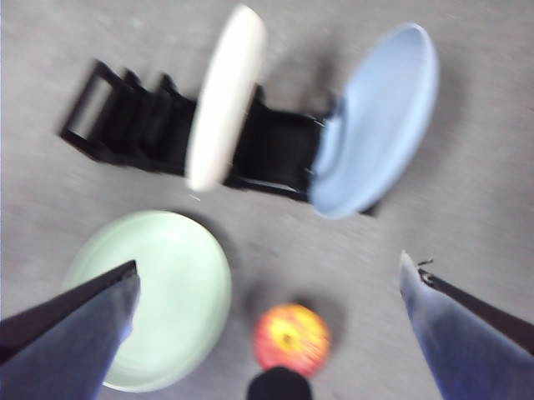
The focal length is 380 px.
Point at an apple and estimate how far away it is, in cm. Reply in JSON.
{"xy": [292, 335], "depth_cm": 35.2}
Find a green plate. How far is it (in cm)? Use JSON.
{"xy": [180, 316], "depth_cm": 43.1}
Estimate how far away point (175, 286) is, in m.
0.45
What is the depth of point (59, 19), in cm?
66.6
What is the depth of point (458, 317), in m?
0.10
